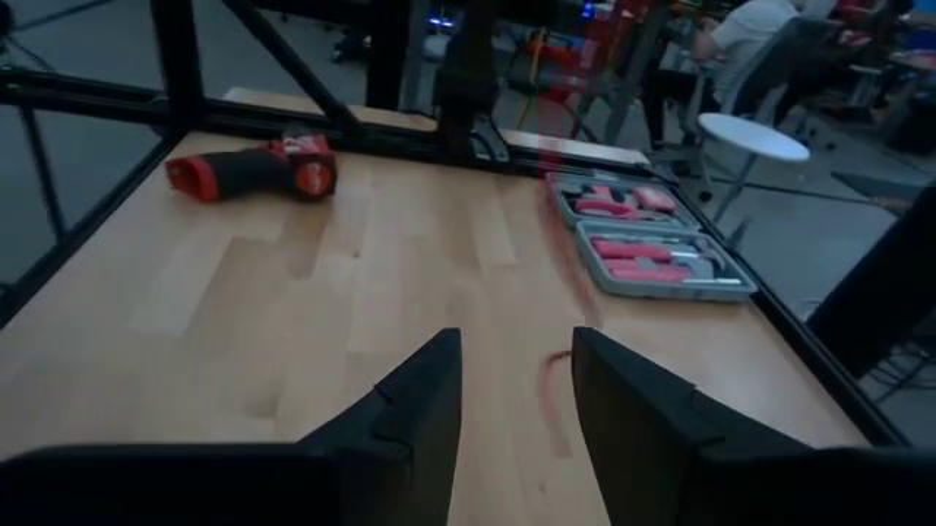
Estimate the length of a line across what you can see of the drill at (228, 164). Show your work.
True size ≈ 17.6 cm
Endpoints: (165, 164), (335, 164)
Size in the image = 335 − 165 = 170 px
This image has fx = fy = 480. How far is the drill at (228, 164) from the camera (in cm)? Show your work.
Depth = focal length × true size / size in the image = 480 × 17.6 / 170 = 49.7 cm
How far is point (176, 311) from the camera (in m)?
0.390
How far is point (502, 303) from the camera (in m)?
0.483
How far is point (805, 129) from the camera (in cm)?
429.9
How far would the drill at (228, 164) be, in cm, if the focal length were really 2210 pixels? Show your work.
Depth = focal length × true size / size in the image = 2210 × 17.6 / 170 = 228.8 cm
